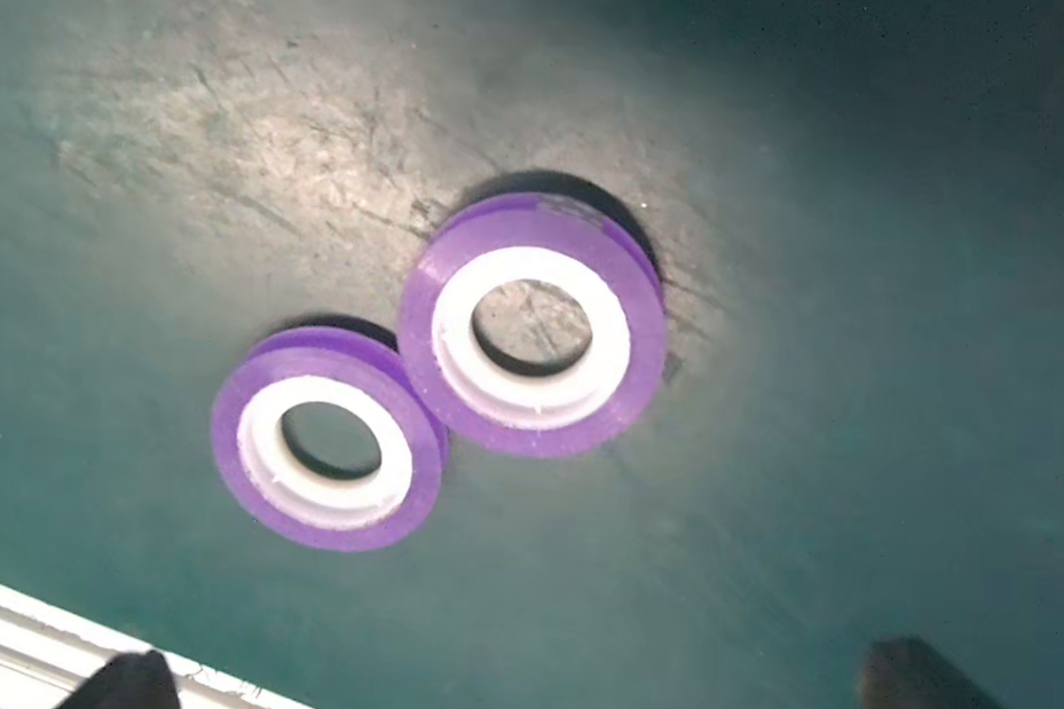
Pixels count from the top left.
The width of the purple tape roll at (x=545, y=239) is two inches.
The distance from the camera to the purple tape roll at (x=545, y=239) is six inches.
